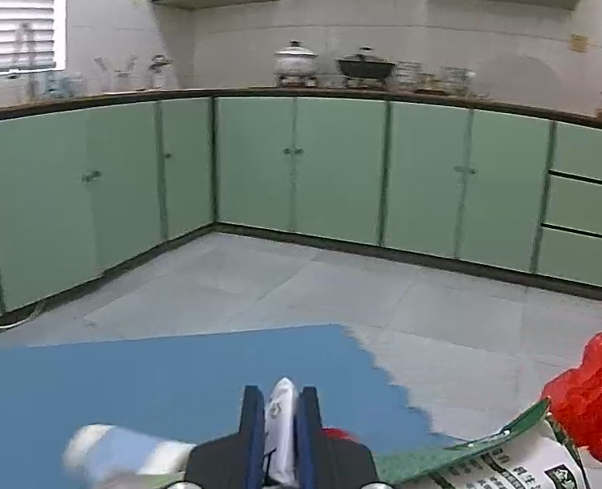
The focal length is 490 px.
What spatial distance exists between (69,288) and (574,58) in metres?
2.630

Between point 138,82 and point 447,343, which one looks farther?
point 138,82

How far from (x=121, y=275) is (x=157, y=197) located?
0.404 m

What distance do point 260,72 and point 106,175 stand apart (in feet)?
4.587

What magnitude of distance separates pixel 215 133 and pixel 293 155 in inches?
18.61

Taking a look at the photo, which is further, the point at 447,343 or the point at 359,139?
the point at 359,139

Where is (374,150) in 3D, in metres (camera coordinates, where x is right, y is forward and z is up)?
(0.336, 2.202, 0.432)

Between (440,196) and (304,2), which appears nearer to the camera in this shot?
(440,196)

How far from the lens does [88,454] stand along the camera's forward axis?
0.290 m

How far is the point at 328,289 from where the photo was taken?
196.1 centimetres

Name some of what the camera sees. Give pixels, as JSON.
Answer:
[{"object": "flattened green-and-white milk carton", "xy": [501, 480]}]

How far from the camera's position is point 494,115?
191.6 cm

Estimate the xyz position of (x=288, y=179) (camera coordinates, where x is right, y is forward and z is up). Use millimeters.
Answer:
(-62, 2436, 327)

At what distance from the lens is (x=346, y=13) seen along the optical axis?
8.510 feet

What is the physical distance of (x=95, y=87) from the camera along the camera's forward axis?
2.363 m

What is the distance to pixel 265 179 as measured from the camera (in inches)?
98.15

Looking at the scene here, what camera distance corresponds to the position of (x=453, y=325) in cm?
167.9

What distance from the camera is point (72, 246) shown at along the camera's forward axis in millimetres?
1770
